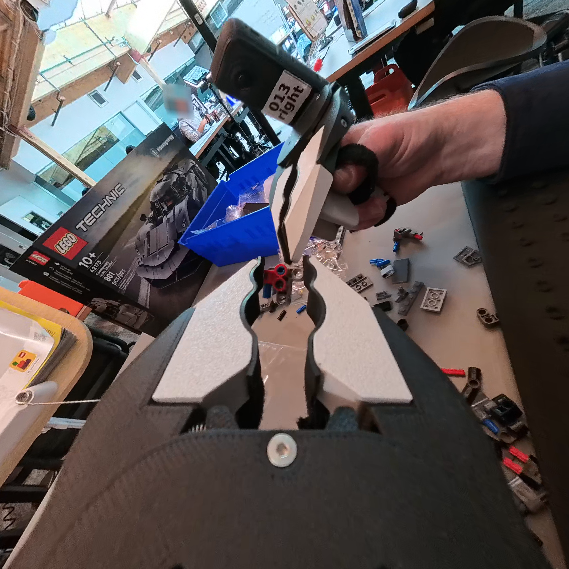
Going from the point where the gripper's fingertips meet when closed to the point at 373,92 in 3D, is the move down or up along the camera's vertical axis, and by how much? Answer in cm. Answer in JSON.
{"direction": "up", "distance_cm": 132.1}

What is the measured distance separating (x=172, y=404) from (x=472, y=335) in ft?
0.754

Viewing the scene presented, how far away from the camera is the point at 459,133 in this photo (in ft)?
0.657

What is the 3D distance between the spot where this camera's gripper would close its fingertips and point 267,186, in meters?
0.404

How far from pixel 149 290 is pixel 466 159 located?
1.678 ft

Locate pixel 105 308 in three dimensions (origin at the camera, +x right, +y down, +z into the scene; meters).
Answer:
(-0.332, 0.044, 0.443)

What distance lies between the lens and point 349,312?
91 mm

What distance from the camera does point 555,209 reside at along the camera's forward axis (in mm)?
194

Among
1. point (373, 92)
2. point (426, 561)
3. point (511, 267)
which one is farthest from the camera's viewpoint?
point (373, 92)

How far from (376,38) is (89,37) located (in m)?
6.351

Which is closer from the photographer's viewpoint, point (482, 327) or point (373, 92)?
point (482, 327)

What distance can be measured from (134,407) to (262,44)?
239 mm

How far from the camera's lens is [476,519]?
0.133 feet

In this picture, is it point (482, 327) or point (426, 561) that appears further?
point (482, 327)

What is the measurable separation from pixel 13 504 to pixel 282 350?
96.22 inches

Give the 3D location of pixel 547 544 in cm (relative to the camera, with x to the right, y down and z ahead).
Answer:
(13.9, 13.7, 12.6)

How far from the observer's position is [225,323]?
86 millimetres

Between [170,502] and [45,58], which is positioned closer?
[170,502]

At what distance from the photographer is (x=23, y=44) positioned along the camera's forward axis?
3.464 m

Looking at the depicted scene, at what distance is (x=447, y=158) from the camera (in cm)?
21.1

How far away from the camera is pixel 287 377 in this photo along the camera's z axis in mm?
279

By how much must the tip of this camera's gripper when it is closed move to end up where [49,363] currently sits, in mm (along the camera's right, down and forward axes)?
(-230, 92, 81)

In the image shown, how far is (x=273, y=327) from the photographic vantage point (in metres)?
0.338

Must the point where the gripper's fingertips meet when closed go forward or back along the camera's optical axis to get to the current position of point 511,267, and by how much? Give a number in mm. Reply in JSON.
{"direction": "forward", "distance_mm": 37}

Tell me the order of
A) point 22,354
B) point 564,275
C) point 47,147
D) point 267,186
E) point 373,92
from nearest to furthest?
point 564,275
point 22,354
point 267,186
point 373,92
point 47,147

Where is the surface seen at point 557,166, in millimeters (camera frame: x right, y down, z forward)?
(242, -104, 211)

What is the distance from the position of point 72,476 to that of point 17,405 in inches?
10.04
